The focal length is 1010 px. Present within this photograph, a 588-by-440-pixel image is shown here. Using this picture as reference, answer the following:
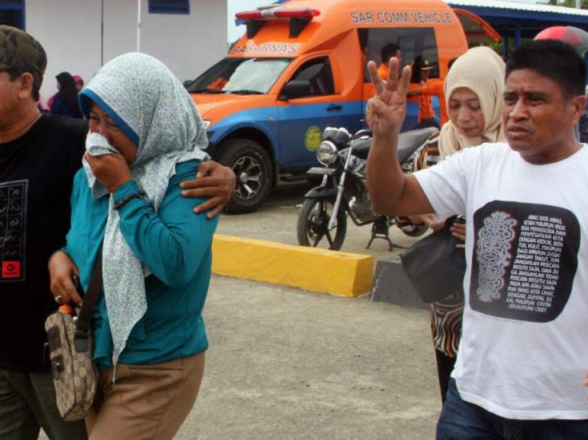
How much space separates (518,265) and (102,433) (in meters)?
1.21

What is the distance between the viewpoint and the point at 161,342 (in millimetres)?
2765

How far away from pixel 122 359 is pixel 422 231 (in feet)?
22.8

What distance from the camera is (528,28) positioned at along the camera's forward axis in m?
23.2

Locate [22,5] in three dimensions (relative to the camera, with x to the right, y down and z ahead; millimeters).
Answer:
(-4021, -3169, 14862)

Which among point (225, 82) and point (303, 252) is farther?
point (225, 82)

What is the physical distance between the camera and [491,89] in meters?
3.53

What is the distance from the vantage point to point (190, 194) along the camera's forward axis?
2.73 metres

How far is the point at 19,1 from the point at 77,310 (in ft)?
42.4

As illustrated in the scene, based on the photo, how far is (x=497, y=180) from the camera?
8.73 feet

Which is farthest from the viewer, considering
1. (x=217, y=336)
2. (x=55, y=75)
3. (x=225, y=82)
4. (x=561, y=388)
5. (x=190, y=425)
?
(x=55, y=75)

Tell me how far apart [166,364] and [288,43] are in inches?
382

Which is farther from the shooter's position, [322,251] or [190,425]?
[322,251]

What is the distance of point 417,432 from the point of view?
15.7 feet

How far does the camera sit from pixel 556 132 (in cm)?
258

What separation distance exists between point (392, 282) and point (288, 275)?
3.02ft

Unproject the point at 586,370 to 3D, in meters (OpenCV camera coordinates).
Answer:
(0.73, 0.37, 2.50)

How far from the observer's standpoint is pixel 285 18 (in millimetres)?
12289

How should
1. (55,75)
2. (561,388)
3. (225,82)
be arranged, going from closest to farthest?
(561,388) → (225,82) → (55,75)

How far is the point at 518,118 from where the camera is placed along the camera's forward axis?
8.52 ft

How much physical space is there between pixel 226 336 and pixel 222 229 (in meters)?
4.26

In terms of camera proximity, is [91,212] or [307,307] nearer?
[91,212]

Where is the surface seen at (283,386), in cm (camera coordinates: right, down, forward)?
(-6, 90, 542)
